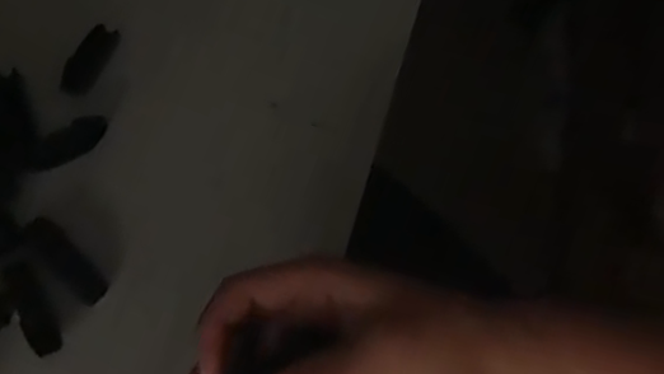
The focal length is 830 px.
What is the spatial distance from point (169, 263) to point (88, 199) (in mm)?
56

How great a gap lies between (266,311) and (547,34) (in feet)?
2.876

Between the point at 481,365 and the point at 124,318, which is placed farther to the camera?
the point at 124,318

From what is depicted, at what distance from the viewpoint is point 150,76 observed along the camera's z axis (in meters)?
0.462

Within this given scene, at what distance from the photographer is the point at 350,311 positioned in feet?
1.136

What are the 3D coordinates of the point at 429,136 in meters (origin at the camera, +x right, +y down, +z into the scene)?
(0.125, -0.069, 1.147)

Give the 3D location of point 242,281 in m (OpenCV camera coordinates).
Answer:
(-0.038, 0.039, 0.345)

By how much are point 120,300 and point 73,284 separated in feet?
0.085

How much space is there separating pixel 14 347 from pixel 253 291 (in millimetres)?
129

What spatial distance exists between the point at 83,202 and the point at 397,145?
75.1 cm

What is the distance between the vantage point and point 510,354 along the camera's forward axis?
0.352m

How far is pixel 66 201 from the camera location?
0.427 meters

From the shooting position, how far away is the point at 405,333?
339mm

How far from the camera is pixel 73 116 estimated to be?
445 mm

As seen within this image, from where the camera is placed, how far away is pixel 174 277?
43.0 cm

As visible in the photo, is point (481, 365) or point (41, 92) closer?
point (481, 365)

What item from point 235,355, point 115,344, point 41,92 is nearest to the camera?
point 235,355

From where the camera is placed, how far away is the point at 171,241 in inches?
17.49

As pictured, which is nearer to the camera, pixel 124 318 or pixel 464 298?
pixel 464 298

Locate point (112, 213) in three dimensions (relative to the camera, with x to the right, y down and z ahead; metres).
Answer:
(-0.119, 0.015, 0.437)

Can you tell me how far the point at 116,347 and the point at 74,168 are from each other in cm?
10.4

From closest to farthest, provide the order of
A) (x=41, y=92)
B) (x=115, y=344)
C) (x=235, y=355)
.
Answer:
(x=235, y=355) < (x=115, y=344) < (x=41, y=92)

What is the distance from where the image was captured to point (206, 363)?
0.328 m
